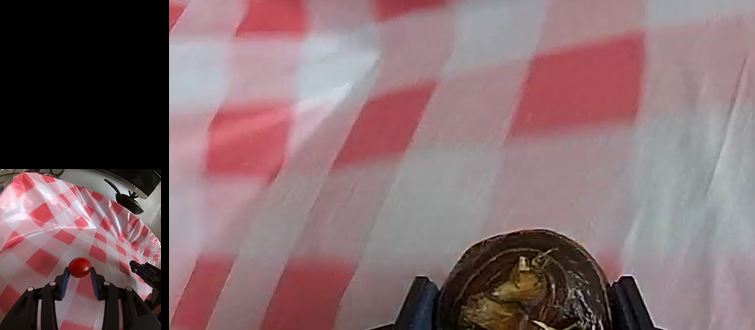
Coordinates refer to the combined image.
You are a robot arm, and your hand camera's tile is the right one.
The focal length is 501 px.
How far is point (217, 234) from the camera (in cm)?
28.5
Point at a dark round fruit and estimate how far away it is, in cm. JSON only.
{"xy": [525, 321], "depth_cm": 10.1}
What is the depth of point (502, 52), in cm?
25.1
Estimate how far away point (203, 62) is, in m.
0.290
